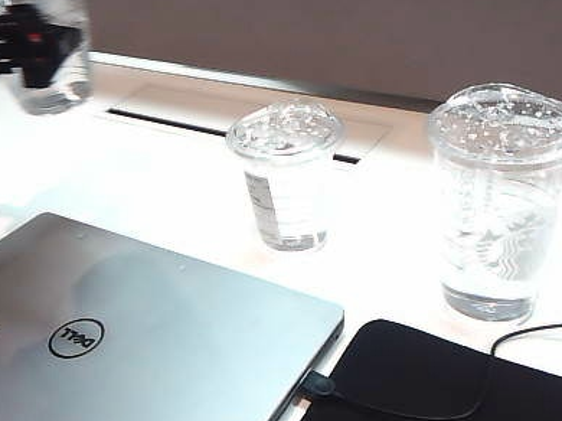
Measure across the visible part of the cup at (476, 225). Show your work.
Real size ≈ 15.9 cm
Edge pixels: (450, 304), (522, 88)
Size in pixels = √((522 − 450)² + (304 − 88)²) = 228 px
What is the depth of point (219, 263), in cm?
56.5
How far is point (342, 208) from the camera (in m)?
0.615
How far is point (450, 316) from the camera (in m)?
0.480
